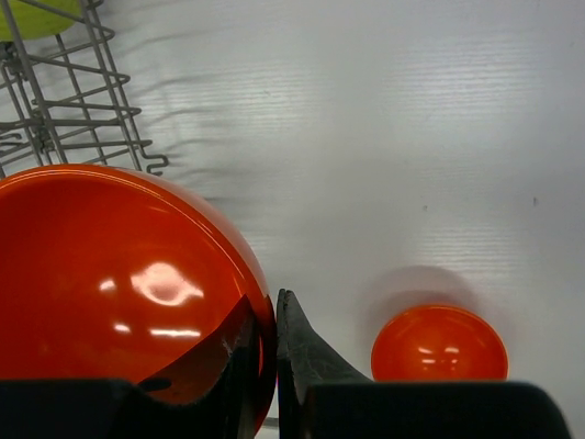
Is it more than 200 millimeters from the camera to pixel (x=254, y=99)? (yes/no) -> yes
Please verify whether the lens is less than 820 millimeters from pixel (x=426, y=60). (yes/no) -> yes
Distance from camera to pixel (x=269, y=69): does it exceed 700 millimeters? (yes/no) -> no
Judging by depth only, is pixel (x=428, y=80) nearer to the viewer than pixel (x=32, y=113)? (yes/no) -> yes
how far away is pixel (x=428, y=80) from pixel (x=254, y=99)
(in millimeters) Tell me briefly. -> It comes to 155 millimeters.
What's the spatial distance between pixel (x=426, y=60) and pixel (x=32, y=113) (millimeters)? Tell me briefly. -> roughly 380 millimeters
